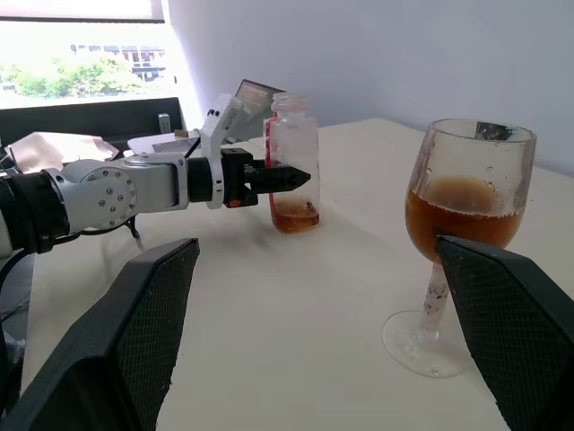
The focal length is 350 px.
How broad is the drink at pixel <293, 215>? I need it in centimeters. -> About 5.6 cm
Kindly provide the distance between the drink at pixel <293, 215> and the bottle at pixel <293, 134>. I need it in centimeters. -> About 9.4 cm
Estimate the camera's range to the bottle at pixel <293, 134>. I need it in centimeters. -> About 37.4 cm
